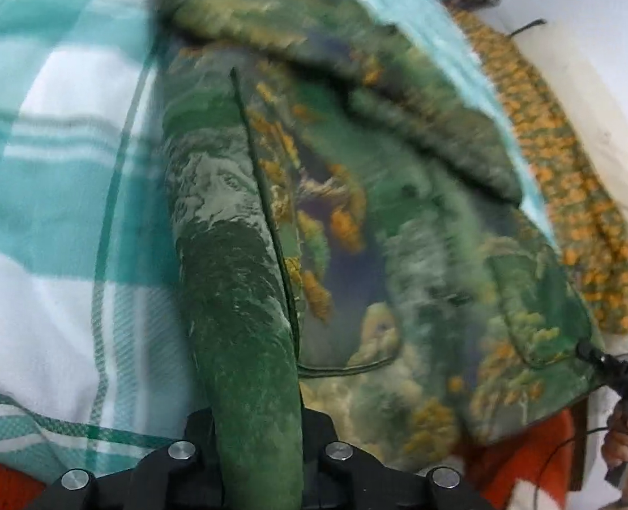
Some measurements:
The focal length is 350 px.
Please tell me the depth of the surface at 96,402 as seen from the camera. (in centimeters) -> Maybe 11.2 centimeters.
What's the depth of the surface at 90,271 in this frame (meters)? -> I'd estimate 0.135 meters.
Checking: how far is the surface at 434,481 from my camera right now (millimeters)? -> Maybe 68 millimeters.
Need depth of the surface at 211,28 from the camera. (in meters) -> Roughly 0.198 meters from the viewpoint.
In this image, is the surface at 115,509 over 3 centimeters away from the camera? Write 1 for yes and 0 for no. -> 1
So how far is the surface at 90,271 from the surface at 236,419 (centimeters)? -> Looks like 10.8 centimeters.
